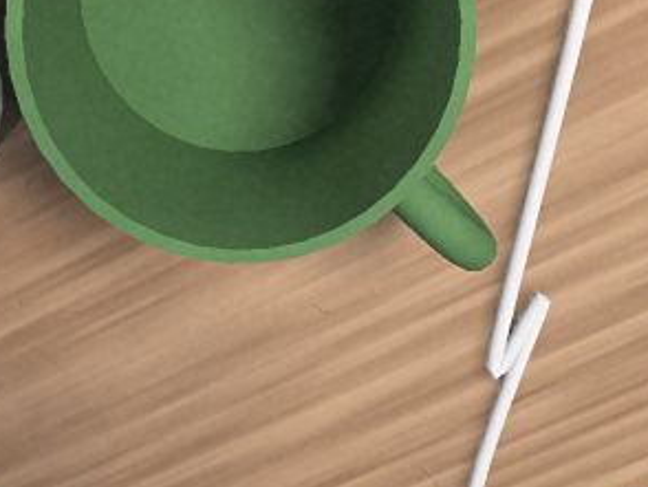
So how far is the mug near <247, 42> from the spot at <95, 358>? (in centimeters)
10.4 cm
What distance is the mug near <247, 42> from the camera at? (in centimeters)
25.0 cm
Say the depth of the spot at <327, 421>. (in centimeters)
29.9 cm
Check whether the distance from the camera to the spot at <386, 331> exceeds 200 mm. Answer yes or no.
Yes
